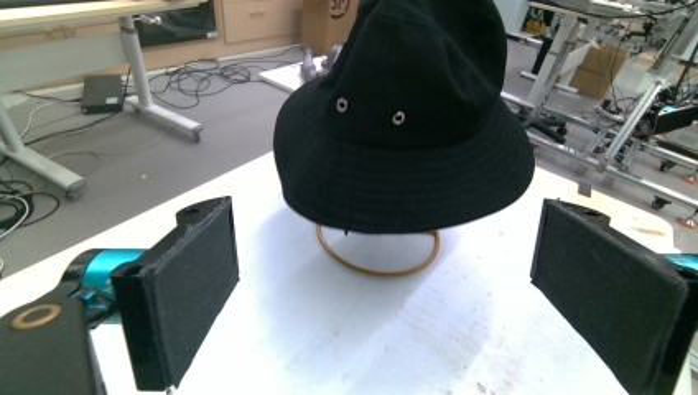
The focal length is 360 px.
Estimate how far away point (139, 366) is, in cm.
6.6
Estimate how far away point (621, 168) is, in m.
1.84
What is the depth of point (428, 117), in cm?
25.8
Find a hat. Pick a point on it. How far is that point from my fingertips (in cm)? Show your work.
Where the fingertips would meet: pixel (379, 221), depth ≈ 11.4 cm
Hat: pixel (404, 150), depth ≈ 27.0 cm
Forward = object depth - fingertip depth = 27.0 - 11.4 = 15.6 cm
Right of the fingertips ≈ 3.2 cm
Down from the fingertips ≈ -4.3 cm
Straight-line distance = √(forward² + right² + down²) = √(15.6² + 3.2² + (-4.3)²) = 16.5 cm
